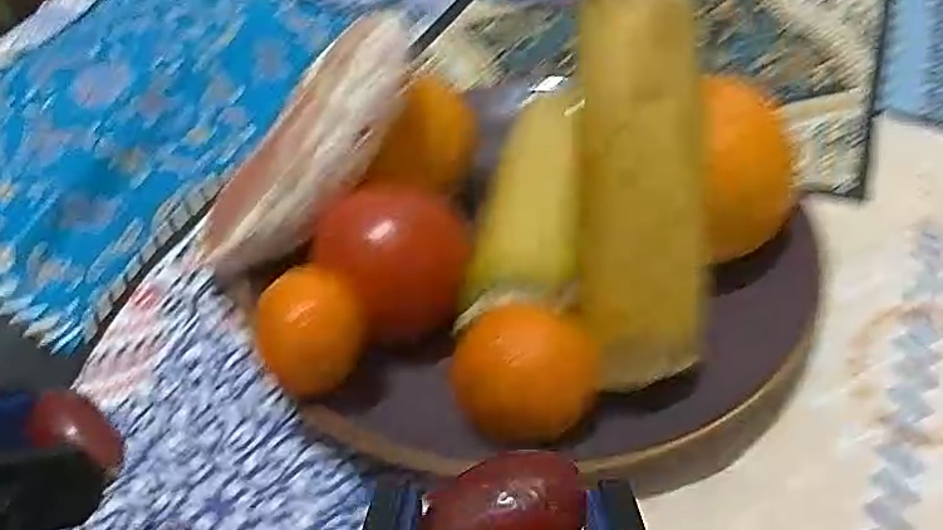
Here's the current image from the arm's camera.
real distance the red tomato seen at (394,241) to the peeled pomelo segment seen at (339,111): 4 cm.
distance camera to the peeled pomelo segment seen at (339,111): 22 cm.
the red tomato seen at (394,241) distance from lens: 22 cm.
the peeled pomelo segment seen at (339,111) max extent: 10 cm.
